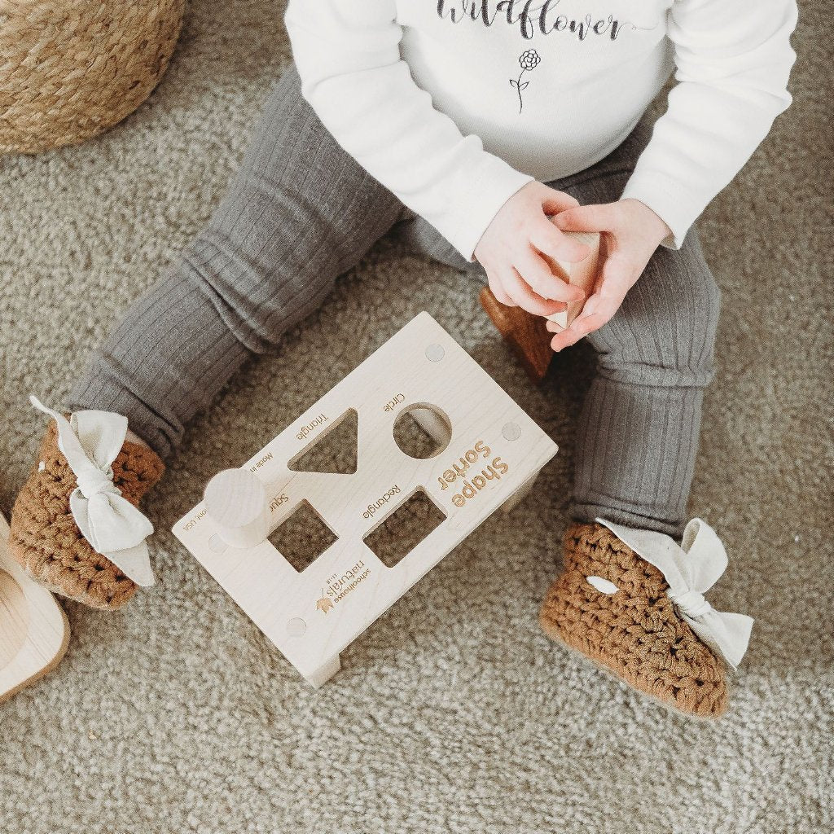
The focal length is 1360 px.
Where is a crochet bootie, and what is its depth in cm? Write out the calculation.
Location: (644, 620)
Edge pixels: (565, 559), (726, 682)
Size in pixels = √((726 - 565)² + (682 - 559)²) = 203 px
True size ≈ 11.6 cm
Depth = focal length · true size / size in pixels = 1360 · 11.6 / 203 = 77.7 cm
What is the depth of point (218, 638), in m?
0.843
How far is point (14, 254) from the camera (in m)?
0.891
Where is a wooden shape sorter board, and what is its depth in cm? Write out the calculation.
Location: (370, 493)
Edge pixels: (247, 613), (490, 379)
Size in pixels = √((490 - 247)² + (613 - 379)²) = 337 px
True size ≈ 18.4 cm
Depth = focal length · true size / size in pixels = 1360 · 18.4 / 337 = 74.3 cm
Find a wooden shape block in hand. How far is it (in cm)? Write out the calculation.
Location: (577, 274)
Edge pixels: (562, 326), (589, 232)
Size in pixels = √((589 - 562)² + (326 - 232)²) = 98 px
True size ≈ 5.2 cm
Depth = focal length · true size / size in pixels = 1360 · 5.2 / 98 = 72.2 cm
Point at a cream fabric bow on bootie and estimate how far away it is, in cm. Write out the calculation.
Location: (101, 489)
Edge pixels: (76, 413), (139, 585)
Size in pixels = √((139 - 76)² + (585 - 413)²) = 183 px
True size ≈ 10.3 cm
Depth = focal length · true size / size in pixels = 1360 · 10.3 / 183 = 76.5 cm
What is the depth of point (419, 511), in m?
0.860
